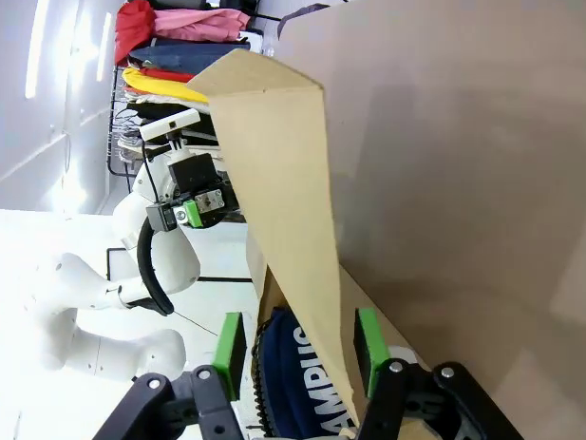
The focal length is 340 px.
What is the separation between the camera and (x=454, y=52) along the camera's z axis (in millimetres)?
218

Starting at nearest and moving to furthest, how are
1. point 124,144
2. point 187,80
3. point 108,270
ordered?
1. point 108,270
2. point 187,80
3. point 124,144

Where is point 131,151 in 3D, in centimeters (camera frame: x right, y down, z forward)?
(-92.2, -39.5, 179.4)

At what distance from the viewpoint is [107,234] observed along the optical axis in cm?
171.4

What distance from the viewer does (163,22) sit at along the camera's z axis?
1491mm

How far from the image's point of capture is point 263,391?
30.1 centimetres

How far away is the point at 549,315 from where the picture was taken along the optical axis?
145mm

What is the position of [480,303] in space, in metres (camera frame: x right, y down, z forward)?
(0.122, 0.054, 0.197)

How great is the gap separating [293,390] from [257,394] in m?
0.041

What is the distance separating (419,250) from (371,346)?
0.166m

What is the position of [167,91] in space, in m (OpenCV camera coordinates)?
(-0.617, -0.636, 1.543)

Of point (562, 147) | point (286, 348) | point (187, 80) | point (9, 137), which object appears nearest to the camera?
point (562, 147)

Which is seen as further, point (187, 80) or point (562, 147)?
point (187, 80)

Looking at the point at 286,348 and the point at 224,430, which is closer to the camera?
the point at 224,430

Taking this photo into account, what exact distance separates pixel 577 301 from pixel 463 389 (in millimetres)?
105

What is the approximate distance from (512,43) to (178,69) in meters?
1.658

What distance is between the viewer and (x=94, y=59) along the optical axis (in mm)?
4010

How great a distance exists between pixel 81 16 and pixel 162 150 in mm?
4392

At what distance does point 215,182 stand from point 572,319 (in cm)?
37.4

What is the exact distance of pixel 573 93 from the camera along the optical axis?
130 mm

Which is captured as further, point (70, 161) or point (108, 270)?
point (70, 161)

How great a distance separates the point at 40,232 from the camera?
1.552 m

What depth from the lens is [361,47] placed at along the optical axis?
0.356 m
